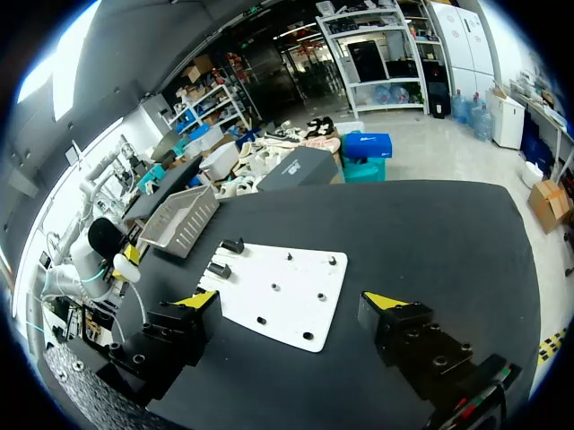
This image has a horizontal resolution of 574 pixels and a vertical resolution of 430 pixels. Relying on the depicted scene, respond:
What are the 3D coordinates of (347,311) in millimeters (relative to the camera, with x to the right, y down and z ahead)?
(79, 120, 236)

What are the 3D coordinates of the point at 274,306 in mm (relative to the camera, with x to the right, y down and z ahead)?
(-25, 128, 276)

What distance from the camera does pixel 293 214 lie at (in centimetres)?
41.4

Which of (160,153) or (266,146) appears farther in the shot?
(160,153)

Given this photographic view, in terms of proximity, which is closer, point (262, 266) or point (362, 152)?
point (262, 266)

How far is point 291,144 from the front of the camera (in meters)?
1.094

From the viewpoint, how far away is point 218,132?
8.057 feet

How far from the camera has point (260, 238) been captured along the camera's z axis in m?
0.405

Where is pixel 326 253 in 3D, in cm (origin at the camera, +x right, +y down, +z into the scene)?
(5.9, 4.6, 30.6)

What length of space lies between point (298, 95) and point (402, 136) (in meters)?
2.752

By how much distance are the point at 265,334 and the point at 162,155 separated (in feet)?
14.285

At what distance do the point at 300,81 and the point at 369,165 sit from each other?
3260mm

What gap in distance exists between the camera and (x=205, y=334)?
75 mm

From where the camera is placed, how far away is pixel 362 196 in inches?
14.39

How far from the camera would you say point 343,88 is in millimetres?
2914

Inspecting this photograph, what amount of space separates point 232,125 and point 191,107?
1119mm

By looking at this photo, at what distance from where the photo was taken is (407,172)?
138.9 cm

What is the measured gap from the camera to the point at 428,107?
71.48 inches

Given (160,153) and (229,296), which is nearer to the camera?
(229,296)

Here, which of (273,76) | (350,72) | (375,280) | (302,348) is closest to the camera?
(302,348)

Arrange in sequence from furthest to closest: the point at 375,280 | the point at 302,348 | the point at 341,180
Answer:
the point at 341,180 > the point at 375,280 > the point at 302,348

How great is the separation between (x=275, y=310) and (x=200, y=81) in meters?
4.168

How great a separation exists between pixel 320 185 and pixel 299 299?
0.275 metres
